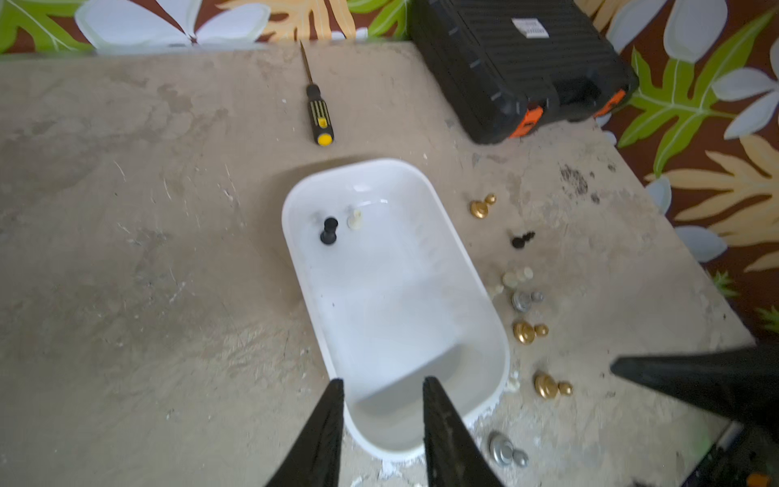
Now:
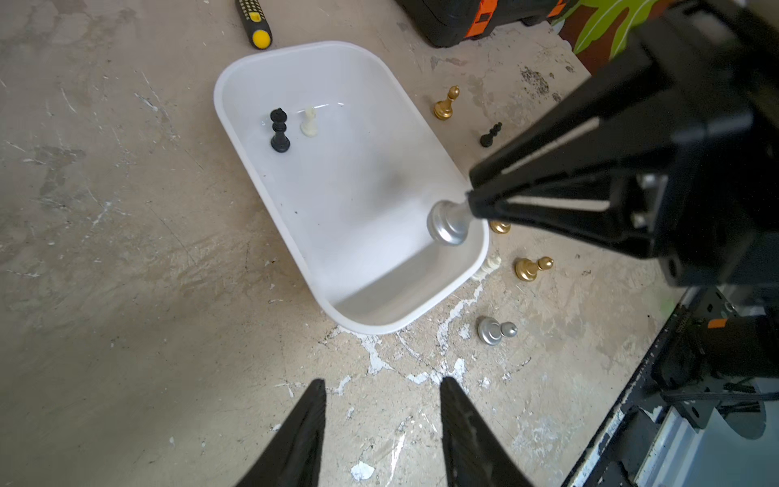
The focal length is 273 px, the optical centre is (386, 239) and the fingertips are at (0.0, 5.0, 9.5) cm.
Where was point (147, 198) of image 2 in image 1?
[213, 280]
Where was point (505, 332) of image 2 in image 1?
[517, 460]
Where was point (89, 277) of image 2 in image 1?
[160, 350]
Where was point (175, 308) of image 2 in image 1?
[221, 388]
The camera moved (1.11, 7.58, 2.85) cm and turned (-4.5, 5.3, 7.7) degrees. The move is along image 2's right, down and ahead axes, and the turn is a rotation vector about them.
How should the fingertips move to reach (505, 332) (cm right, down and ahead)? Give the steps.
Match in image 1: (517, 460)
Lens distortion: small, but non-square pixels can throw off triangulation
Depth by eye ≈ 24.9 cm
Right of the camera ≈ 10.9 cm
Down from the camera ≈ 7.9 cm
Offset = (right, down, depth) − fingertips = (10.9, 7.9, 24.9) − (0.0, 5.0, 9.5) = (10.9, 2.9, 15.4) cm
If I closed now, would that point be between the fingertips? no
